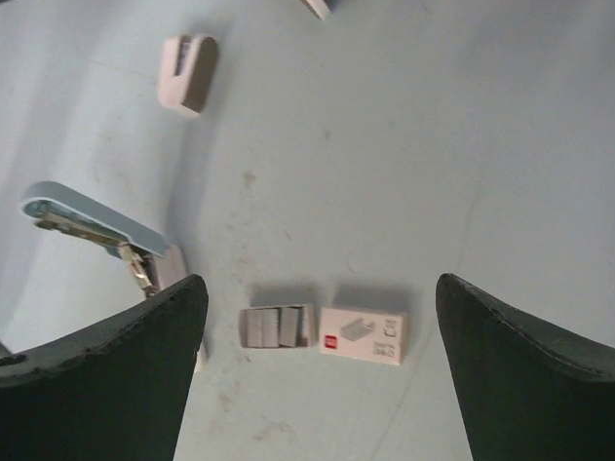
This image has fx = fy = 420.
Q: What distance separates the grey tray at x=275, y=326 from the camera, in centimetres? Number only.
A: 29.6
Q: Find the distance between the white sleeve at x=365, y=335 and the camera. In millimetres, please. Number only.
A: 264
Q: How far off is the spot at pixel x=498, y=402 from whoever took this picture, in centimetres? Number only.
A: 9.5
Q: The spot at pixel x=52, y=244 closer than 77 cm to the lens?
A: Yes
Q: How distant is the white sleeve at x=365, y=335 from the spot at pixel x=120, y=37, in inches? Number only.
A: 13.9
